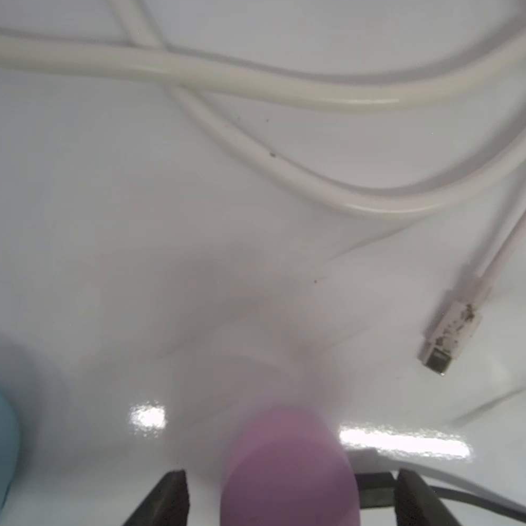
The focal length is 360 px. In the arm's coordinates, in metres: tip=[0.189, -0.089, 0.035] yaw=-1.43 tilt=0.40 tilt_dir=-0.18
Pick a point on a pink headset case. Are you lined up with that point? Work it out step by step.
Pink headset case: at (288, 511)
Where the gripper would land: (293, 493)
Gap right in the picture ≈ -0.002 m
Gap up in the picture ≈ -0.003 m
Picture right, in the arm's axes = (cos(yaw), sin(yaw)) = (cos(-1.43), sin(-1.43)) = (0.140, -0.990)
Picture up, in the arm's axes = (-sin(yaw), cos(yaw)) = (0.990, 0.140)
Move = gap right · picture right + gap up · picture up = -0.002 · (0.140, -0.990) + (-0.003) · (0.990, 0.140) = (-0.003, 0.002) m
New position = tip + move = (0.189, -0.089) + (-0.003, 0.002) = (0.186, -0.087) m
Length of the move = √((-0.003)² + 0.002²) = 0.004 m
Lined up (within 0.02 m)? 0.004 < 0.02, so yes
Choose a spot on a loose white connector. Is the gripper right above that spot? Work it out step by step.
Loose white connector: at (450, 335)
Where the gripper would land: (293, 493)
Gap right in the picture ≈ 0.056 m
Gap up in the picture ≈ 0.034 m
Picture right, in the arm's axes = (cos(yaw), sin(yaw)) = (cos(-1.43), sin(-1.43)) = (0.140, -0.990)
Picture up, in the arm's axes = (-sin(yaw), cos(yaw)) = (0.990, 0.140)
Move = gap right · picture right + gap up · picture up = 0.056 · (0.140, -0.990) + 0.034 · (0.990, 0.140) = (0.042, -0.051) m
New position = tip + move = (0.189, -0.089) + (0.042, -0.051) = (0.231, -0.140) m
Length of the move = √(0.042² + (-0.051)²) = 0.066 m
Lined up (within 0.02 m)? 0.066 ≥ 0.02, so no
